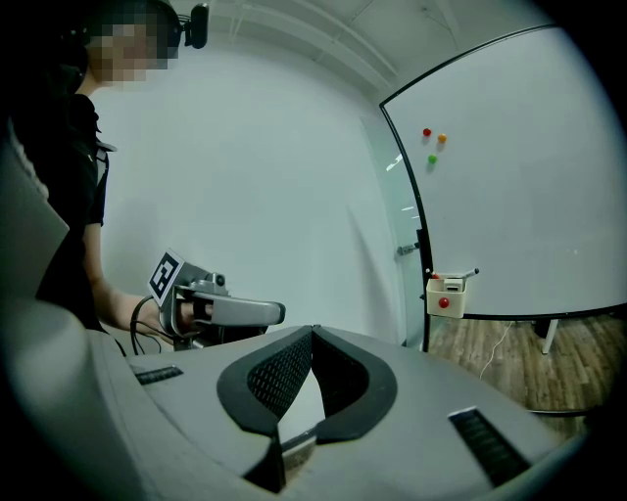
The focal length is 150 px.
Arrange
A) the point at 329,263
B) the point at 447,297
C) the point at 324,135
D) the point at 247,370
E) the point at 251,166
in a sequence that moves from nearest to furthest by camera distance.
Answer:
the point at 247,370, the point at 447,297, the point at 251,166, the point at 329,263, the point at 324,135

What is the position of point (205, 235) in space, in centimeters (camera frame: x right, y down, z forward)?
(-40.4, -5.0, 48.0)

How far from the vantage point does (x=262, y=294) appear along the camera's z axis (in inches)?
22.45

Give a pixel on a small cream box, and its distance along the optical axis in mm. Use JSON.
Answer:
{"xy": [446, 297], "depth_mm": 326}

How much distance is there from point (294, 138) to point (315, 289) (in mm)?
853

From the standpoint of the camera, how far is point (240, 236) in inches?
21.74

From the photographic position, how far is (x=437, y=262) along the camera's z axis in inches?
16.65

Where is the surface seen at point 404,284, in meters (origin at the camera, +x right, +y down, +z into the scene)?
(0.737, 0.290, 1.079)

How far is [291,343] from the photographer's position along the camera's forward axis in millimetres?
79

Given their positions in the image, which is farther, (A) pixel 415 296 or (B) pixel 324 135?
(A) pixel 415 296

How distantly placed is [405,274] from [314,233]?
87.4 cm

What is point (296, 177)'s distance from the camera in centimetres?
72.0

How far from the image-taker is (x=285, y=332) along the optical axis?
0.10 m

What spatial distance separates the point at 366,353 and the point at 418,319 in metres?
1.57

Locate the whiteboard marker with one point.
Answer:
[471,273]

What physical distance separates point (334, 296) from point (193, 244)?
0.69 m

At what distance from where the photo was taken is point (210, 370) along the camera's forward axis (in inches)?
1.68

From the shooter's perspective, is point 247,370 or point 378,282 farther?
point 378,282

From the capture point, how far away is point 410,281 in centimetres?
111.8
